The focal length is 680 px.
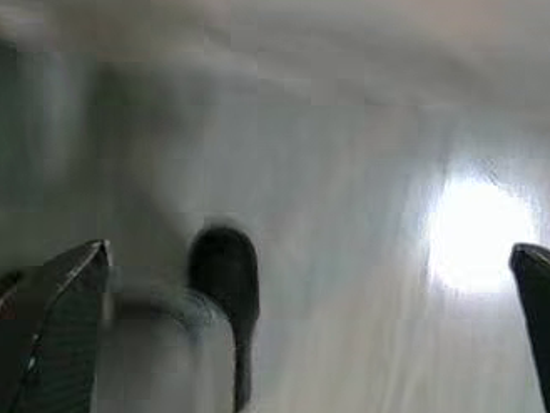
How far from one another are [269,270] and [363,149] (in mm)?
145

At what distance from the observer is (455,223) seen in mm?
556

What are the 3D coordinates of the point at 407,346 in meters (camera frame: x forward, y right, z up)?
(0.615, 0.118, -0.125)

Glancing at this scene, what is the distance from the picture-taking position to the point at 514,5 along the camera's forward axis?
0.21m

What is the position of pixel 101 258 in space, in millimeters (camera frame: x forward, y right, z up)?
(108, -28, -8)

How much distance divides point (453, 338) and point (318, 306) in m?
0.12

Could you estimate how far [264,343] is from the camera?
24.78 inches

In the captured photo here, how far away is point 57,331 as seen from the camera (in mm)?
86

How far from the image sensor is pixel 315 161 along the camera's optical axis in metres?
0.57

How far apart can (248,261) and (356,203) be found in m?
0.11

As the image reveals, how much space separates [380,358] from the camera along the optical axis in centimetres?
62.0

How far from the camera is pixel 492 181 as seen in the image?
543 mm

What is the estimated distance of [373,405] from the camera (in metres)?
0.62

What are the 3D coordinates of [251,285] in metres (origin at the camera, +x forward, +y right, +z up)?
(0.590, -0.020, -0.067)

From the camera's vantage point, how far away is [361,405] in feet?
2.06
